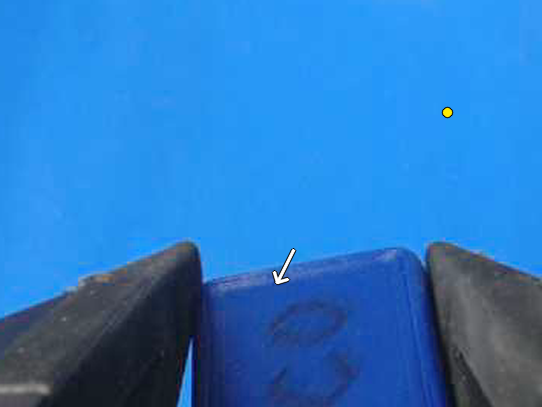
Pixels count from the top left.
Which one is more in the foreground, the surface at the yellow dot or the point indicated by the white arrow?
the point indicated by the white arrow
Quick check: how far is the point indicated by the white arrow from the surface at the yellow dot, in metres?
0.260 m
